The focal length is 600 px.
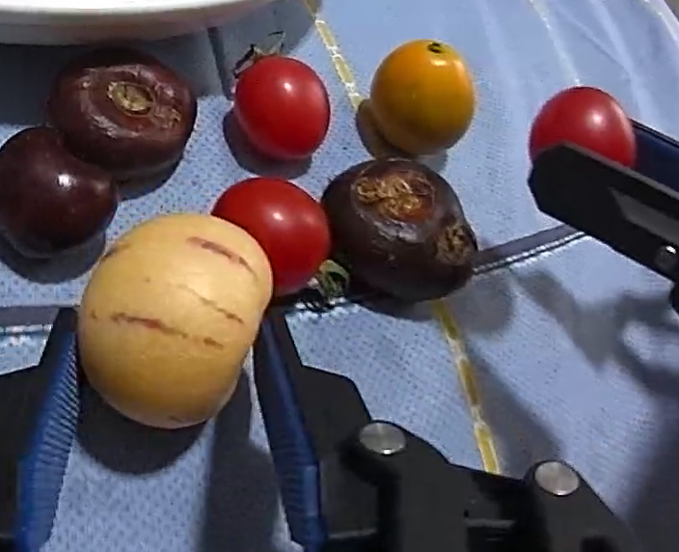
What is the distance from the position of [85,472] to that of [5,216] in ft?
0.202

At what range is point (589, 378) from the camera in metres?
0.190

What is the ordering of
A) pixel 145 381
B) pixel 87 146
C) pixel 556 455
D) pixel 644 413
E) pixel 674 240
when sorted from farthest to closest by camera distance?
pixel 644 413
pixel 556 455
pixel 87 146
pixel 674 240
pixel 145 381

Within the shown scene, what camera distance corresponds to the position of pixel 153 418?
0.338ft

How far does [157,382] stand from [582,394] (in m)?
0.146

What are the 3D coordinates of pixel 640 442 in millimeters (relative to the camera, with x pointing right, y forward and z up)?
(109, 184, -60)

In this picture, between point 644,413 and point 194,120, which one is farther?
point 644,413

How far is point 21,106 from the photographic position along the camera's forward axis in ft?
0.499

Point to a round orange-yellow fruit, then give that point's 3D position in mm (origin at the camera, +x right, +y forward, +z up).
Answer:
[423, 97], at (29, 185, 55)

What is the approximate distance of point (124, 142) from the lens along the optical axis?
0.142m

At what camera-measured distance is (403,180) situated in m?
0.171

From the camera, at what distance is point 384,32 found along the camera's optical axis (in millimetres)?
243

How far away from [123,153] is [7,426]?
0.086 m

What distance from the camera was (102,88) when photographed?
143 mm

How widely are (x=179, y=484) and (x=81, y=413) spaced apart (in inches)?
1.08

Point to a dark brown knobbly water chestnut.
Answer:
(399, 228)

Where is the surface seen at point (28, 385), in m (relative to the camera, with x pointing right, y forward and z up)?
(-0.049, 0.086, -0.019)

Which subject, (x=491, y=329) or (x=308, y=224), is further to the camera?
(x=491, y=329)

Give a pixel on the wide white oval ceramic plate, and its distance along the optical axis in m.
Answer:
[62, 9], 0.125 m

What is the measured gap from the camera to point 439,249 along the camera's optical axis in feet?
0.531
